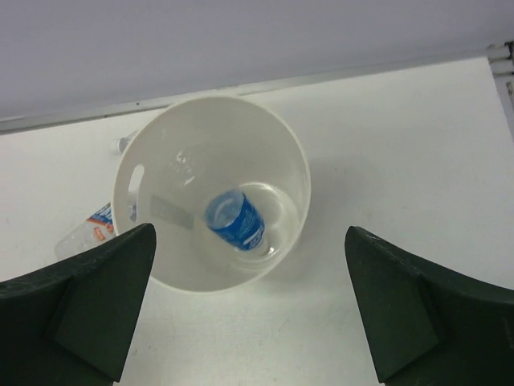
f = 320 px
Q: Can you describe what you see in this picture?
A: A white bin holding a blue cylindrical object stands on a white surface, with a clear bottle-like item partly hidden behind it and two dark gripper fingers in the foreground.
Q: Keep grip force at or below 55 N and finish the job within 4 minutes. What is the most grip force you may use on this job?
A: 55 N
Q: my fingertips and the bin at x=185, y=145: how far apart? Answer in inches.
A: 9.4 in
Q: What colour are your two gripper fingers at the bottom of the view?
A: The gripper fingers are very dark, almost black.
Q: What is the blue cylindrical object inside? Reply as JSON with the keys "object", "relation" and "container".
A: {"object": "blue cylindrical object", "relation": "in", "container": "white bin"}
Q: Relative to my fingertips, how far to the side is the blue label at x=237, y=220? Answer in inches.
A: left 0.8 in
